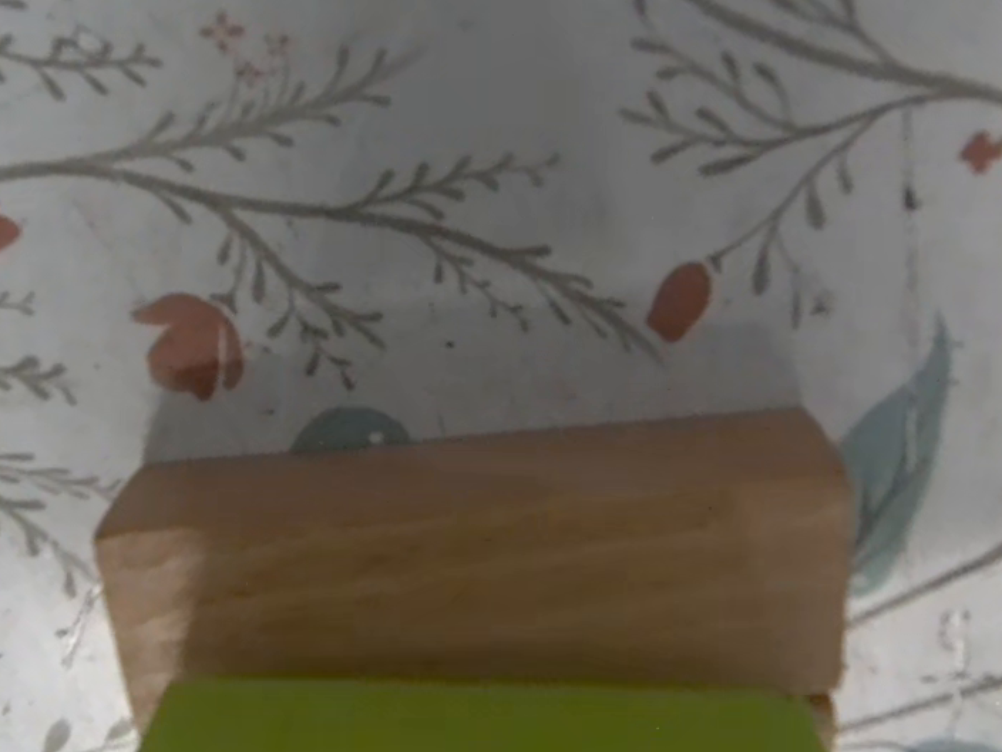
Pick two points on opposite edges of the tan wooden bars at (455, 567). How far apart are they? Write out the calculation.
True size ≈ 7.5 cm
Opposite edges: (101, 578), (852, 555)
Size in the image = √((852 - 101)² + (578 - 555)²) = 751 px
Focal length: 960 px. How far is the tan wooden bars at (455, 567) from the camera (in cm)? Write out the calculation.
Distance from the camera = focal length · true size / size in the image = 960 · 7.5 / 751 = 9.6 cm
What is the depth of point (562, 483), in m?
0.096
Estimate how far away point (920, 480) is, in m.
0.109
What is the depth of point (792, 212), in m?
0.099
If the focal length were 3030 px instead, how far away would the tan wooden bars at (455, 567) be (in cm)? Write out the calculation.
Distance from the camera = focal length · true size / size in the image = 3030 · 7.5 / 751 = 30.3 cm
